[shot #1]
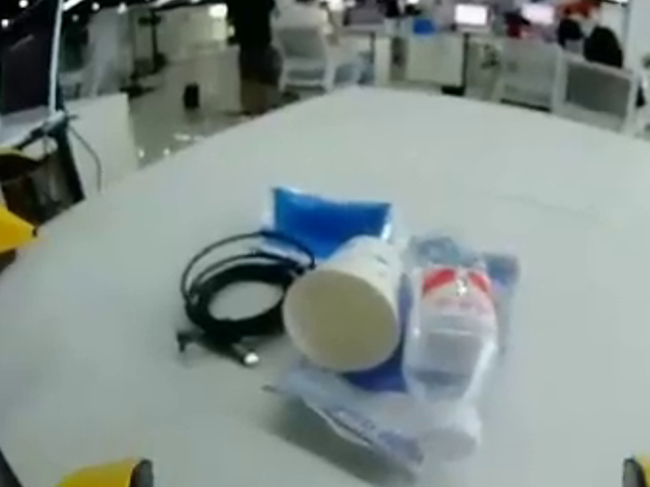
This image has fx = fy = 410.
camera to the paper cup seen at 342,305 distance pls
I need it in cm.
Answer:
23 cm or so.
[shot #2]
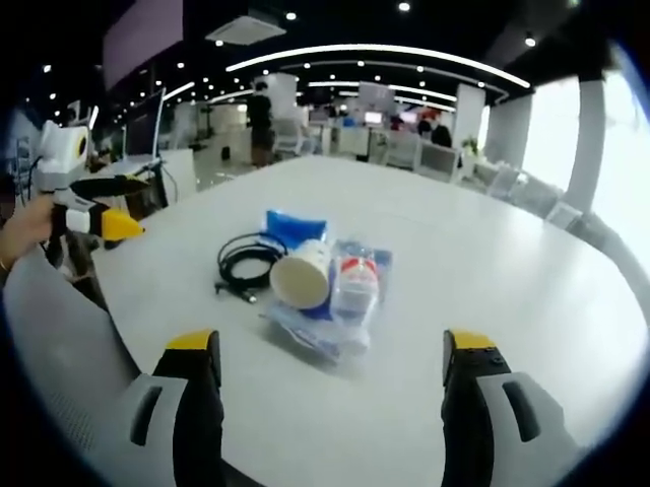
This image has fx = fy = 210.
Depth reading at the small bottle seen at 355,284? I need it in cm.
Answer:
23 cm or so.
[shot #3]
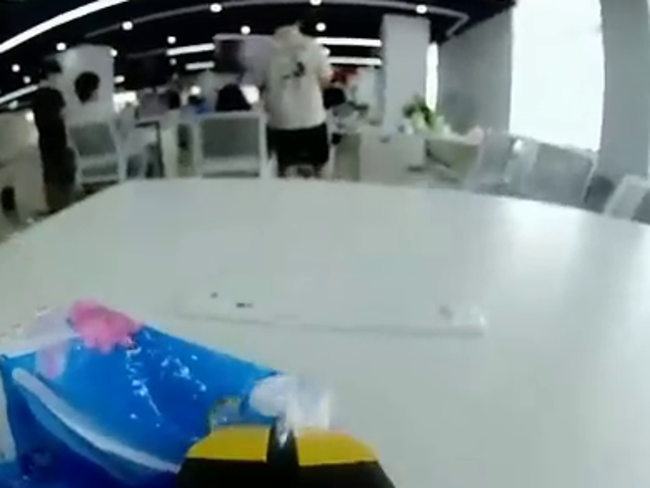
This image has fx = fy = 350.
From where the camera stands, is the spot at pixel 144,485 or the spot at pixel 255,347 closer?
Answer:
The nearer one is the spot at pixel 144,485.
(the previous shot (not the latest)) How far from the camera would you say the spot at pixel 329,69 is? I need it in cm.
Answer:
427 cm or so.
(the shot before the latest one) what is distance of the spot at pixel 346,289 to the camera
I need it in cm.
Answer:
Somewhere near 23 cm.
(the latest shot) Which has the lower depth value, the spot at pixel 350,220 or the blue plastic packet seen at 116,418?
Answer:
The blue plastic packet seen at 116,418.
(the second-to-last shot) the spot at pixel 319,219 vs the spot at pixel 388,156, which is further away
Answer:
The spot at pixel 388,156 is farther.
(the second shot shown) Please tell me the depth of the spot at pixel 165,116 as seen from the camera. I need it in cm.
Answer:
It's about 324 cm away.
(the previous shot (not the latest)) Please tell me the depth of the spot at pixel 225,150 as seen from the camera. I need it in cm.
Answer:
About 419 cm from the camera.
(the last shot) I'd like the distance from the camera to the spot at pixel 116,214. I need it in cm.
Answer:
60 cm from the camera.
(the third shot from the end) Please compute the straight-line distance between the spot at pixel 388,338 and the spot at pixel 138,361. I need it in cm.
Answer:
Straight line: 19 cm.
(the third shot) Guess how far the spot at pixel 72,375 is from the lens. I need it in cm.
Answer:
About 9 cm from the camera.
